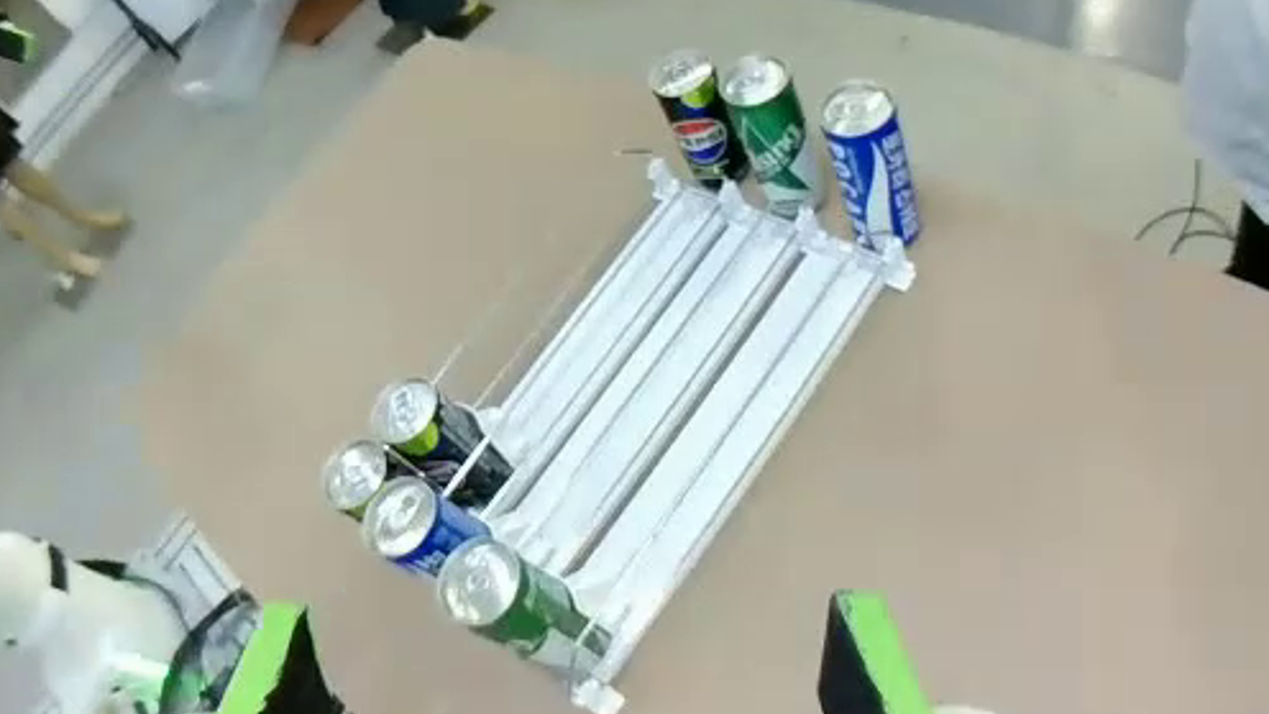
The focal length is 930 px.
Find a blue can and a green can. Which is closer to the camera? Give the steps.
Blue can: at (413, 525), depth ≈ 53.5 cm
Green can: at (502, 597), depth ≈ 48.5 cm
Comparison: 48.5 < 53.5
Closer to the camera: green can
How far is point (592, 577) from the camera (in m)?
0.618
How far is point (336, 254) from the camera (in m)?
0.946
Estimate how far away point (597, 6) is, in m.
2.490
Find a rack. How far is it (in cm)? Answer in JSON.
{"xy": [651, 410], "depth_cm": 67.4}
